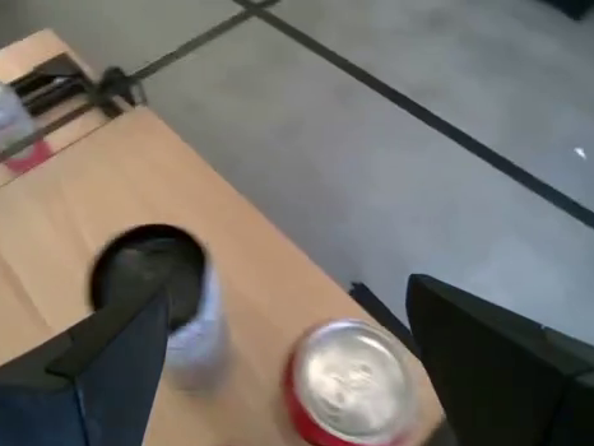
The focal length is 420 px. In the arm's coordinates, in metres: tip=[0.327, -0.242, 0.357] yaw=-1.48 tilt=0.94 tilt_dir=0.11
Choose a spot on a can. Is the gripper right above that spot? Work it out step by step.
Can: pixel (351, 402)
Going straight down, the gripper lands at: (271, 423)
Gap right in the image ≈ 0.031 m
Gap up in the image ≈ -0.008 m (measured parallel to the ground, though from here the point appears above the landing spot)
Image right, in the arm's axes = (cos(yaw), sin(yaw)) = (cos(-1.48), sin(-1.48)) = (0.091, -0.996)
Image up, in the arm's axes = (-sin(yaw), cos(yaw)) = (0.996, 0.091)
Move = gap right × image right + gap up × image up = 0.031 × (0.091, -0.996) + (-0.008) × (0.996, 0.091) = (-0.005, -0.032) m
New position = tip + move = (0.327, -0.242) + (-0.005, -0.032) = (0.322, -0.274) m
Distance to move = √((-0.005)² + (-0.032)²) = 0.032 m
Lined up (within 0.02 m)? 0.032 ≥ 0.02, so no
